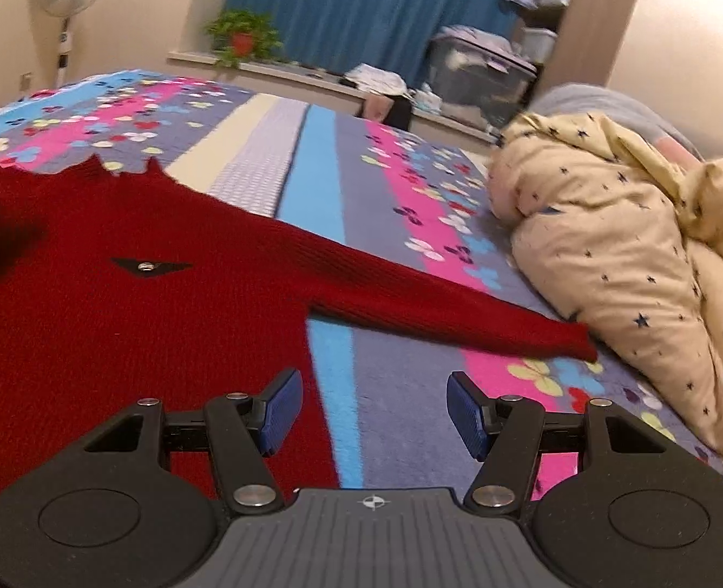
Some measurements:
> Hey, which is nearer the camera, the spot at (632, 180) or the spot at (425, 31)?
the spot at (632, 180)
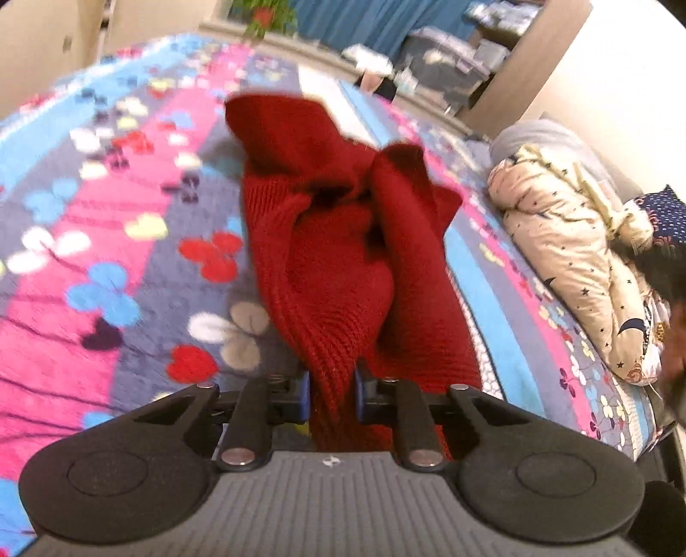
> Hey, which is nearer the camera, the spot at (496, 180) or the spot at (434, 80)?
the spot at (496, 180)
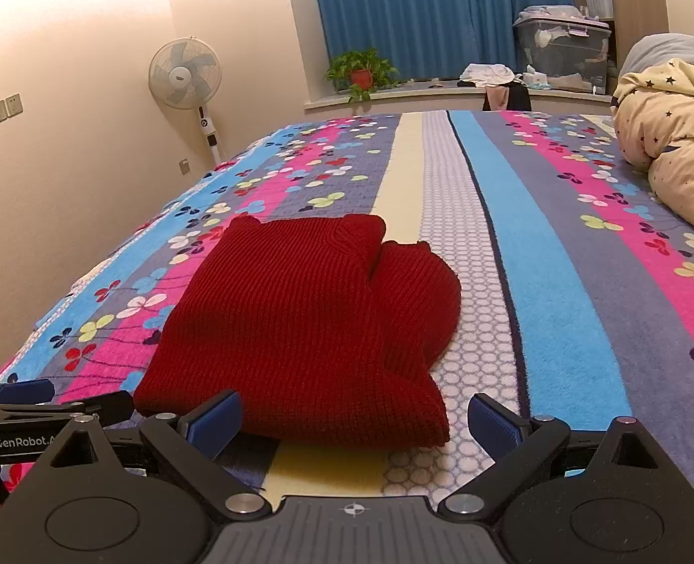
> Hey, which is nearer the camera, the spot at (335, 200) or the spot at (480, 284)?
the spot at (480, 284)
